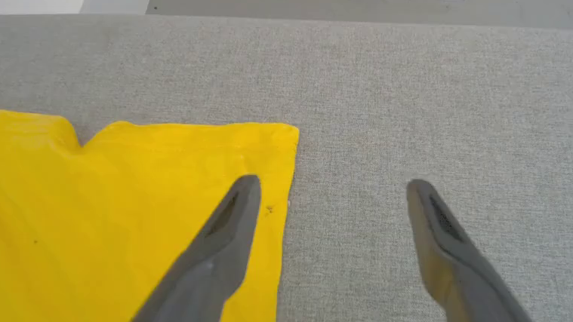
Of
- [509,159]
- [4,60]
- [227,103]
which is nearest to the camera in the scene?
[509,159]

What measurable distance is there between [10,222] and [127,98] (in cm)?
9.9

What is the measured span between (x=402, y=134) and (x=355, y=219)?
63 mm

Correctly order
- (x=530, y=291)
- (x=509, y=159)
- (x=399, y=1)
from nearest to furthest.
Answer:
(x=530, y=291)
(x=509, y=159)
(x=399, y=1)

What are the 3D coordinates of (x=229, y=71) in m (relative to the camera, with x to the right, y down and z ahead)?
(-0.039, -0.063, 0.263)

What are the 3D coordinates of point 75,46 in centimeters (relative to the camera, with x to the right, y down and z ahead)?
(-15.9, -8.7, 29.0)

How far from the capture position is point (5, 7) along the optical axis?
62.6 centimetres

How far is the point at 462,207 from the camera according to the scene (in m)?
0.204

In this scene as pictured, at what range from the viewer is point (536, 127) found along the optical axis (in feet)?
0.725

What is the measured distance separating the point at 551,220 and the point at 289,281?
0.151 meters

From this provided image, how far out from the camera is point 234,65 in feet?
0.871

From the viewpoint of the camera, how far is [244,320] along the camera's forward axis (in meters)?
0.188

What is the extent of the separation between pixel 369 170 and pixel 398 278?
0.063 m

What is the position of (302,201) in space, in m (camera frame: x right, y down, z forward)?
(0.010, 0.024, 0.215)

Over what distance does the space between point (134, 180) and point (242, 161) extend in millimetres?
63

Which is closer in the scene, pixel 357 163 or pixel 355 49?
pixel 357 163

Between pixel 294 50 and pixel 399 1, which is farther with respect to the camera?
pixel 399 1

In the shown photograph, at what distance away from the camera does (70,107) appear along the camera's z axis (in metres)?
0.259

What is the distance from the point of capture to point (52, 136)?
22.9 centimetres

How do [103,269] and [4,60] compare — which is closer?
[103,269]

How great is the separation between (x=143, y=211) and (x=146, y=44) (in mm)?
137

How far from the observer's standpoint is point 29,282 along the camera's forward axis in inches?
7.99

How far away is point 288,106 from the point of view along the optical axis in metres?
0.243
